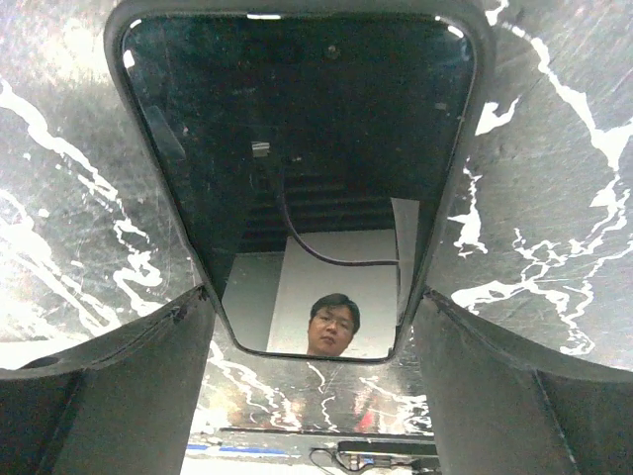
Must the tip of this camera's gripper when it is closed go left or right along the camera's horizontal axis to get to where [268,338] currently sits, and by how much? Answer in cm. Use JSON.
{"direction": "left", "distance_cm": 2.0}

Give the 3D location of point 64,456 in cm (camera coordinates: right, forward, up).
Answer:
(-4.2, 6.4, -3.6)

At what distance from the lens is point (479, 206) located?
4.46 inches

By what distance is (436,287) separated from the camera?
0.147 metres

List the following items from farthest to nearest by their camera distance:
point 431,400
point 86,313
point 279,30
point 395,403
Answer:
point 395,403 > point 86,313 > point 431,400 > point 279,30

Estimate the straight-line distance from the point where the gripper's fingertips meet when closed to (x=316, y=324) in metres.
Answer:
0.015

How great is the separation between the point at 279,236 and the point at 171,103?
0.049 metres

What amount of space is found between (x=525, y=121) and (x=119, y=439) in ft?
0.371

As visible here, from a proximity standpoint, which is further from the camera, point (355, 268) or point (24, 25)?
point (355, 268)

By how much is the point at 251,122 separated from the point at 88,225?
0.262ft

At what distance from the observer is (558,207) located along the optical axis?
4.37 inches

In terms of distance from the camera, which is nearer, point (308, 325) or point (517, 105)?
point (517, 105)

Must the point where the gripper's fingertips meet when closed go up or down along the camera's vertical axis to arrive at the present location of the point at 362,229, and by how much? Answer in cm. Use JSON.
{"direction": "up", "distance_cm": 2.3}

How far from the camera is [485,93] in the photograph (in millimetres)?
84

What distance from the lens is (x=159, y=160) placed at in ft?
0.341

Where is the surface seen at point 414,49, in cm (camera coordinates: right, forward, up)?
(2.0, 7.7, 3.8)

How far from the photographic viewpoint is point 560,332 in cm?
16.5

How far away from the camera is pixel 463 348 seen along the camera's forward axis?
0.096m

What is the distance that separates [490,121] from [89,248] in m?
0.141

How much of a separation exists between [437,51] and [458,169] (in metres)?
0.032

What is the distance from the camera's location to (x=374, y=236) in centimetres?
11.8

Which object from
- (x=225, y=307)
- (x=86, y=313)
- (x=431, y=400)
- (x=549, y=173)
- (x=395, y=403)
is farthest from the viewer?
(x=395, y=403)

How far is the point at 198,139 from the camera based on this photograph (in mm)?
97

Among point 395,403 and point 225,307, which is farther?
point 395,403

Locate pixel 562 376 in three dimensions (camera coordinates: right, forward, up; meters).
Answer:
(0.039, 0.062, -0.022)

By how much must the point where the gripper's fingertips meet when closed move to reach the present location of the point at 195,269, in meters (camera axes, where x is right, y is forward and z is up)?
(-0.046, 0.001, 0.009)

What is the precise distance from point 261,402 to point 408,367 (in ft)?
0.391
